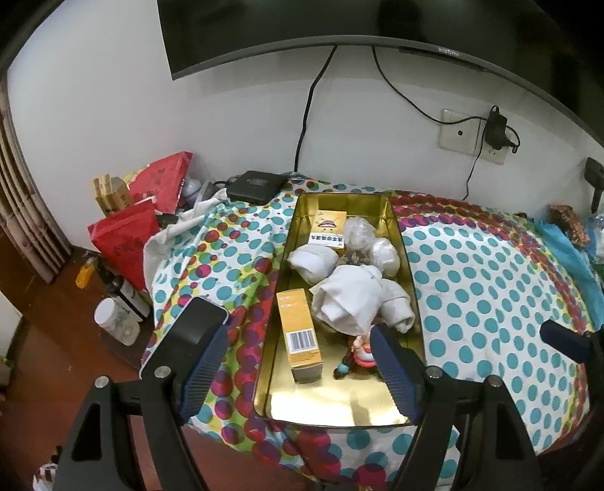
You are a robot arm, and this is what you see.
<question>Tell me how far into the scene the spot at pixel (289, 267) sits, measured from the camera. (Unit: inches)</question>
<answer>Close to 12.5 in.</answer>
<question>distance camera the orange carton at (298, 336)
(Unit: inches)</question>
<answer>8.3 in.</answer>
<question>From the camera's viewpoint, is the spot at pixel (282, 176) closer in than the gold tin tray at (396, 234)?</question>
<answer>no</answer>
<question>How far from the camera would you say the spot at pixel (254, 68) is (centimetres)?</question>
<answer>Depth: 34.5 cm.</answer>
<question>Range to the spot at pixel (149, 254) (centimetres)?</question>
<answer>Maybe 38.6 cm.</answer>
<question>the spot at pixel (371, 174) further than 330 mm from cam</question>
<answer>yes</answer>
